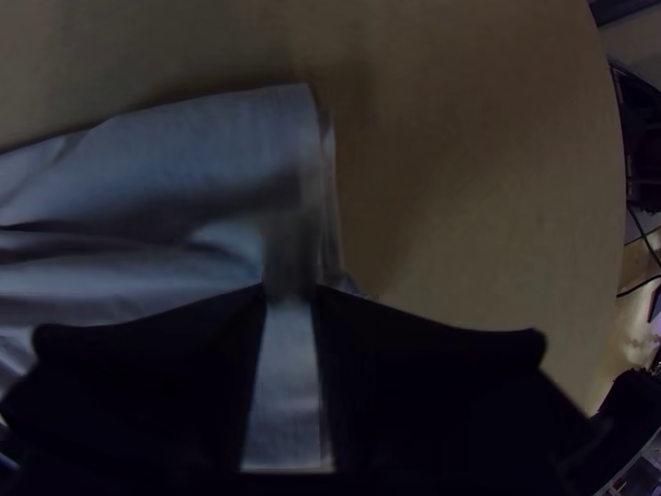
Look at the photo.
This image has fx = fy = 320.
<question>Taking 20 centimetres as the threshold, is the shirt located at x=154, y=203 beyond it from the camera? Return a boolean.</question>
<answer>false</answer>
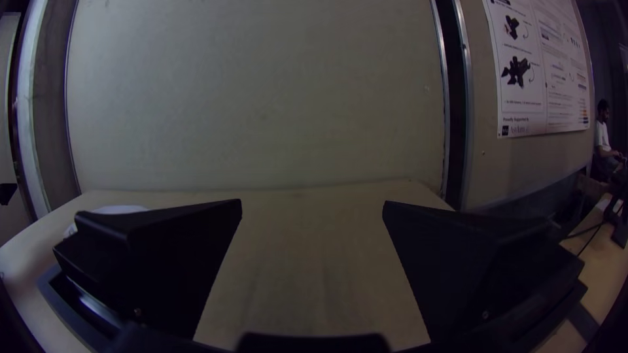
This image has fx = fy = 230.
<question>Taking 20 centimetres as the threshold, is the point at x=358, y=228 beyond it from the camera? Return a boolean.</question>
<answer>true</answer>
